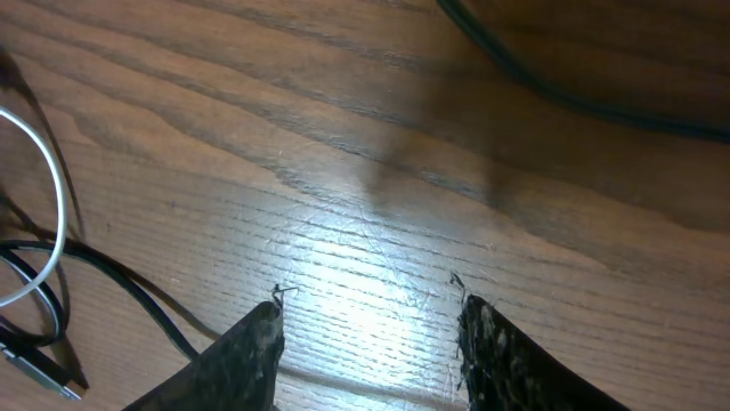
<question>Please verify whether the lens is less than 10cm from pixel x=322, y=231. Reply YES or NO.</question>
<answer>NO</answer>
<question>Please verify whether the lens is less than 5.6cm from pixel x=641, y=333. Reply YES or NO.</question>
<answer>NO</answer>
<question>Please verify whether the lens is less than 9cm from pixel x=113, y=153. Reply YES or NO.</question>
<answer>NO</answer>
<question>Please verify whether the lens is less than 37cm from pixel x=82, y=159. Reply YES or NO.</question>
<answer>YES</answer>
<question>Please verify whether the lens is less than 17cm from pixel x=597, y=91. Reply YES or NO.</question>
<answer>YES</answer>
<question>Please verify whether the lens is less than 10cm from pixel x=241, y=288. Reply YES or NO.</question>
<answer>NO</answer>
